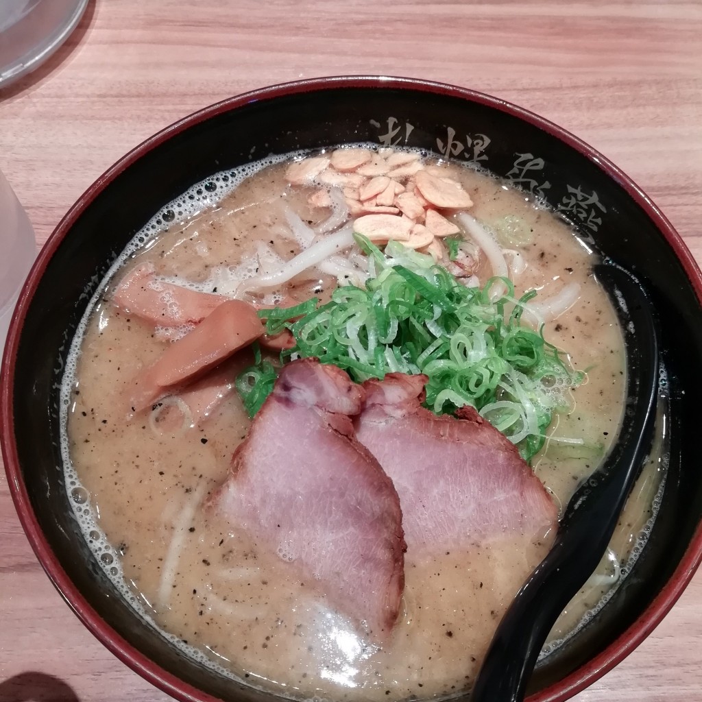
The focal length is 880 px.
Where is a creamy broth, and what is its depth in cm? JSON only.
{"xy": [240, 568], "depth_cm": 23.6}
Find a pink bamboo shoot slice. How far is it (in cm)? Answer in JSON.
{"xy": [198, 352], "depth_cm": 24.5}
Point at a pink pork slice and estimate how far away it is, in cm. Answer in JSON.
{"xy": [321, 493], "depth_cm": 23.6}
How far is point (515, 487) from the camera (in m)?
0.240
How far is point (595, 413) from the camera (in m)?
0.259
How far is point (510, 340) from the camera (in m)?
0.252
